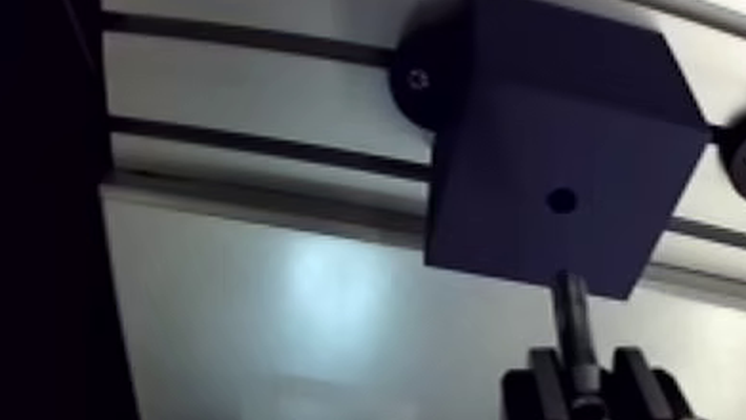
Prompt: Width across the dark blue block, please.
Response: 7.8 cm.

